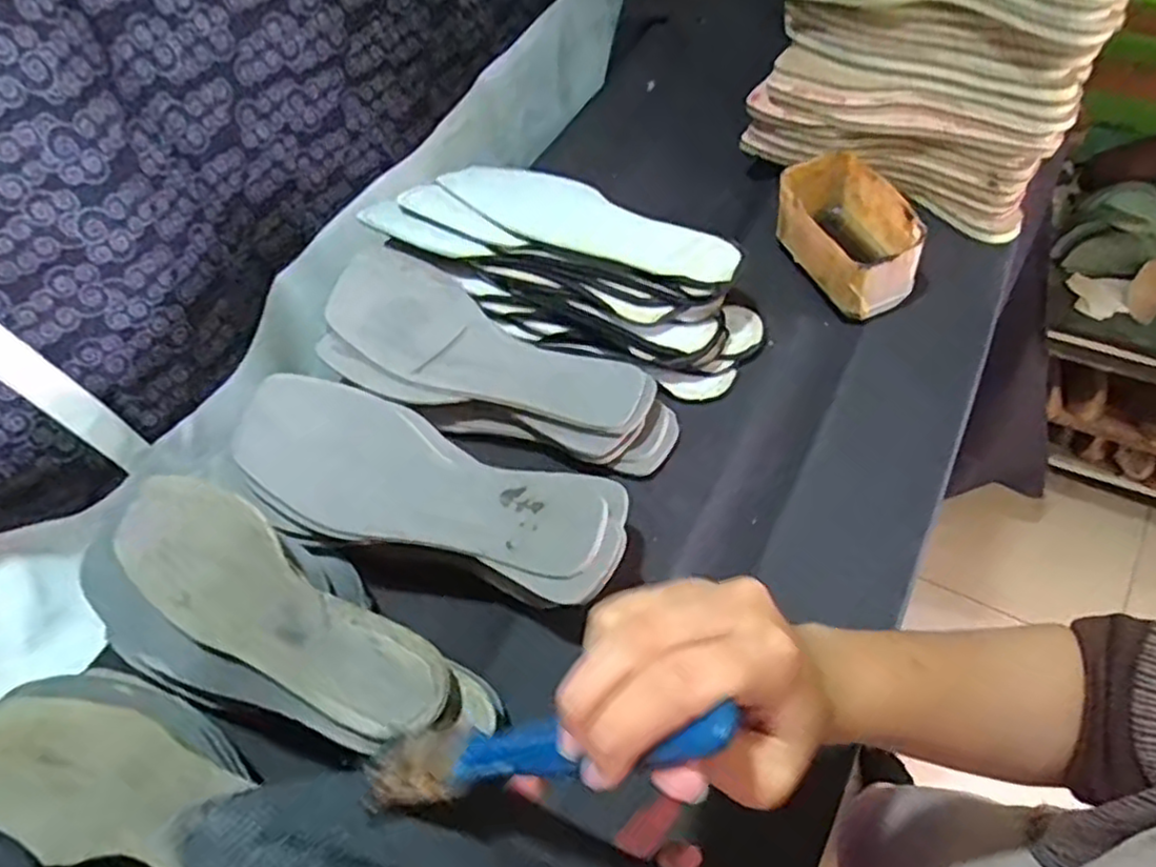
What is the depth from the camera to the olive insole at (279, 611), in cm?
41.1
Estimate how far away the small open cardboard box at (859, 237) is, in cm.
59.9
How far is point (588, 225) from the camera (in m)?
0.574
